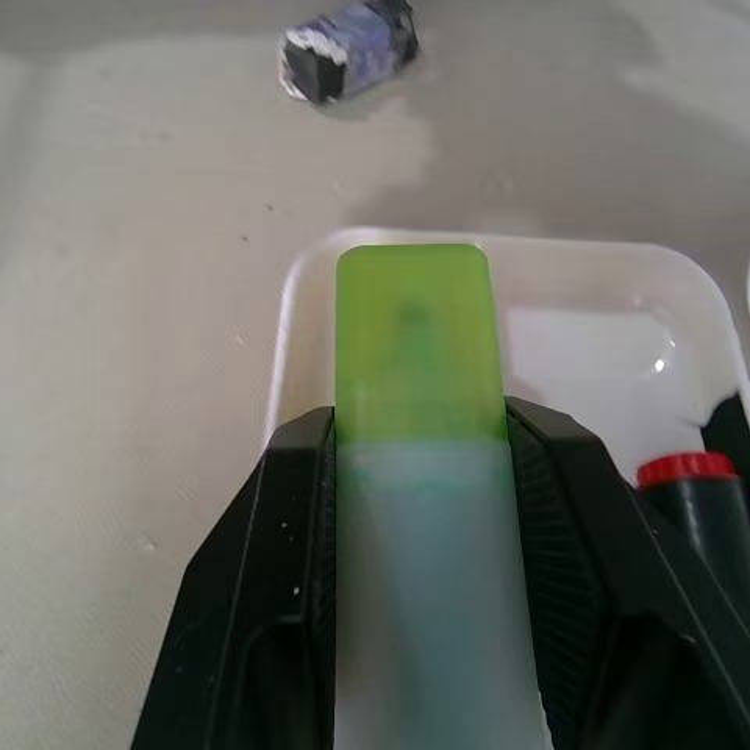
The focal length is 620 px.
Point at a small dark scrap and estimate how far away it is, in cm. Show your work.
Pixel: (346, 46)
Endpoints: (280, 78), (414, 26)
Apparent size = √((414 − 280)² + (78 − 26)²) = 144 px
Real size ≈ 4.3 cm
Distance = focal length × real size ÷ apparent size = 620 × 4.3 ÷ 144 = 18.5 cm
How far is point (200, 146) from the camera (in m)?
0.173
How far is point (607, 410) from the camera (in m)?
0.133
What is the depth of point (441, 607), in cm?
7.9
